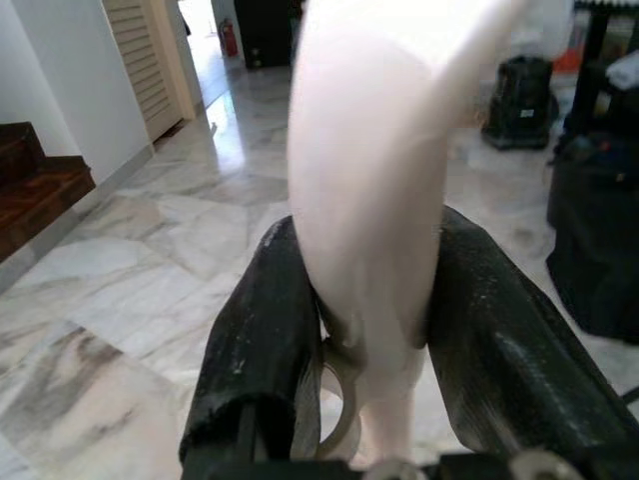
Of the surface at (32, 390) and the surface at (492, 245), the more remote from the camera is the surface at (32, 390).
In camera coordinates, the surface at (335, 465) has a depth of 6 centimeters.
Of the pair the surface at (128, 417) and the surface at (569, 457), the one farther out is the surface at (128, 417).
The picture puts the surface at (419, 303) at a depth of 7 centimeters.
Along the camera's viewing axis, the surface at (360, 157) is 8 centimeters out.
